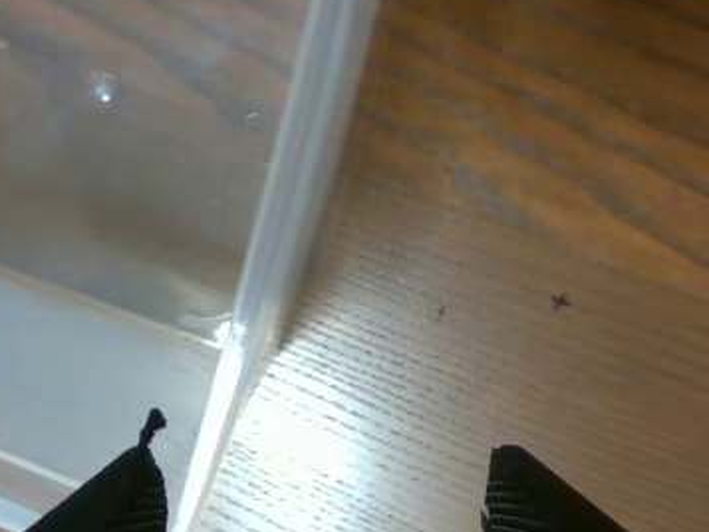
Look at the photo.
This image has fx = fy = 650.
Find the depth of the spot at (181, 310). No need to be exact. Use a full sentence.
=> Measured from the camera, the spot at (181, 310) is 0.24 m away.
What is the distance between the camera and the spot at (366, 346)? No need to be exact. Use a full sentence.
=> The depth of the spot at (366, 346) is 0.23 m.
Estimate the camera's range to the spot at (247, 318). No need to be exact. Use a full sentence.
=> The depth at the spot at (247, 318) is 0.23 m.
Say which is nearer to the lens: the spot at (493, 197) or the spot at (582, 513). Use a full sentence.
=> Between the spot at (582, 513) and the spot at (493, 197), the nearer to the camera turns out to be the spot at (582, 513).
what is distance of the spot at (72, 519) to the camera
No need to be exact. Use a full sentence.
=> The distance between the lens and the spot at (72, 519) is 0.07 m.
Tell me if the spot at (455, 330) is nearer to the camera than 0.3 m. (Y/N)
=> Y
